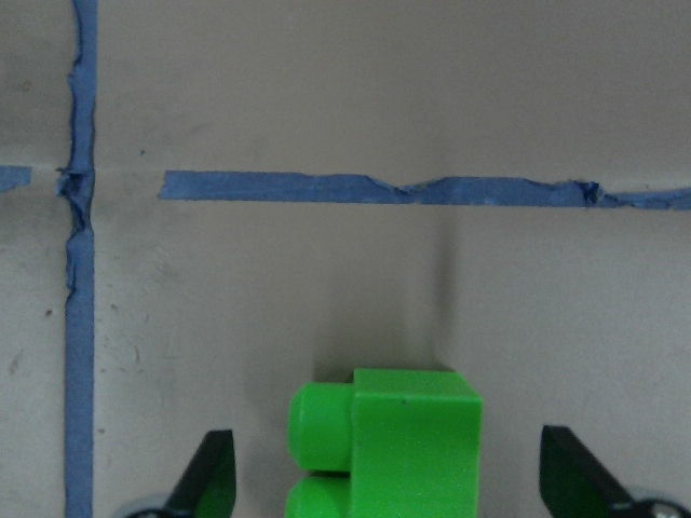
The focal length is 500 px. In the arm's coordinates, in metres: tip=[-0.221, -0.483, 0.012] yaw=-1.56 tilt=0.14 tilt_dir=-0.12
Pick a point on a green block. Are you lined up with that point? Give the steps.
Green block: pixel (406, 441)
Spot straight below the gripper: (384, 439)
Error right in the image ≈ 0.005 m
Error up in the image ≈ 0.004 m
Image right, in the arm's axes = (cos(yaw), sin(yaw)) = (cos(-1.56), sin(-1.56)) = (0.011, -1.000)
Image up, in the arm's axes = (-sin(yaw), cos(yaw)) = (1.000, 0.011)
Move = error right × image right + error up × image up = 0.005 × (0.011, -1.000) + 0.004 × (1.000, 0.011) = (0.004, -0.005) m
Goal = tip + move = (-0.221, -0.483) + (0.004, -0.005) = (-0.217, -0.488) m
Distance to move = √(0.004² + (-0.005)²) = 0.006 m
Lined up (within 0.02 m)? 0.006 < 0.02, so yes
